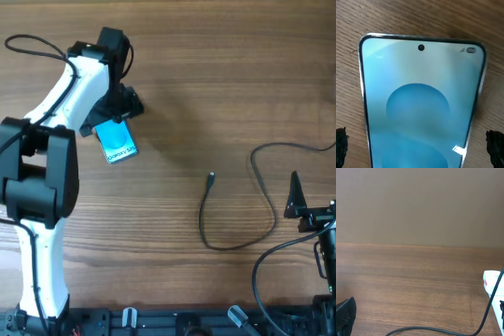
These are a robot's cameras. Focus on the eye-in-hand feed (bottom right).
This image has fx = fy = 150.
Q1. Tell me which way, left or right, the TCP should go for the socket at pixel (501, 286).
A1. right

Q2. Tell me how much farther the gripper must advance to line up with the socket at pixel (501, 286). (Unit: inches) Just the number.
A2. 7.8

